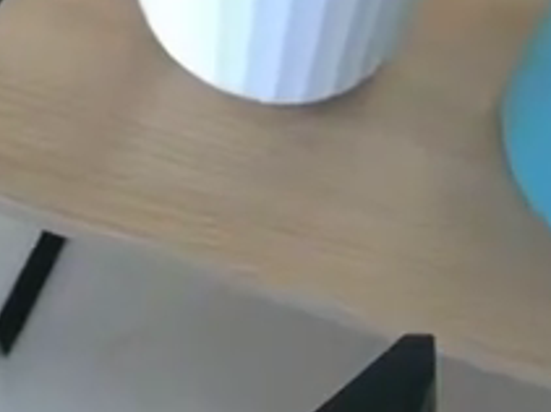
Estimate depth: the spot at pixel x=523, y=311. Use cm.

24.5 centimetres

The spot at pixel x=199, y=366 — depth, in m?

0.384 metres

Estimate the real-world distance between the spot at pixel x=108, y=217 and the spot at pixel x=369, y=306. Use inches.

3.0 inches

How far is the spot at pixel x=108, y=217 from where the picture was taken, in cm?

24.7 centimetres

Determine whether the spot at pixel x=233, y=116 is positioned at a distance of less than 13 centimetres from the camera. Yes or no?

No

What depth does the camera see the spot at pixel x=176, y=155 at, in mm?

259 millimetres

